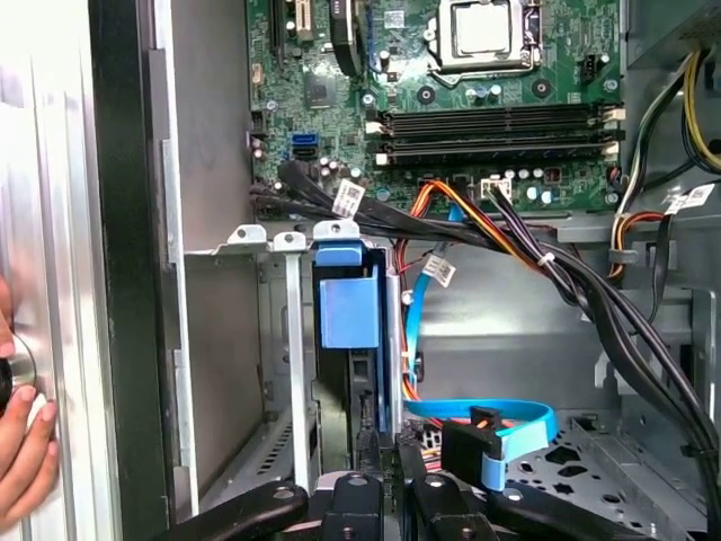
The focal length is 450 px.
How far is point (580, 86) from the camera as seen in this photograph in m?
0.286

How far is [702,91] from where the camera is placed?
0.289 metres

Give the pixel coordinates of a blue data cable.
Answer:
(507,434)

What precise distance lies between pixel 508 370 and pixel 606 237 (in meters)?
0.112

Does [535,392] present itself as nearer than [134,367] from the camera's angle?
No

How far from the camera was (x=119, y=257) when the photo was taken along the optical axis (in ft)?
0.510

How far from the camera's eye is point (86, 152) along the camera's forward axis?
13.39 inches

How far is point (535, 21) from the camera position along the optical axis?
286 mm

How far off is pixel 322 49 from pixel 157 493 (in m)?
0.275

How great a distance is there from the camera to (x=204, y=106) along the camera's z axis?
0.238 metres

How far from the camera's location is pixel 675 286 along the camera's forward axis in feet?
0.778

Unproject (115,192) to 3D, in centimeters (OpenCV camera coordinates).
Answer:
(-8.6, -2.9, 15.4)

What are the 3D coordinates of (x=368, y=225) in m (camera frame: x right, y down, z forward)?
(0.004, -0.027, 0.243)

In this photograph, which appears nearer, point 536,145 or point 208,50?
point 208,50

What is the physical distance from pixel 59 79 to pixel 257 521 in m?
0.380

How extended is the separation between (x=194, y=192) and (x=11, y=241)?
0.764ft

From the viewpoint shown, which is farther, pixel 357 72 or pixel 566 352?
pixel 566 352

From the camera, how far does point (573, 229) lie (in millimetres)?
298
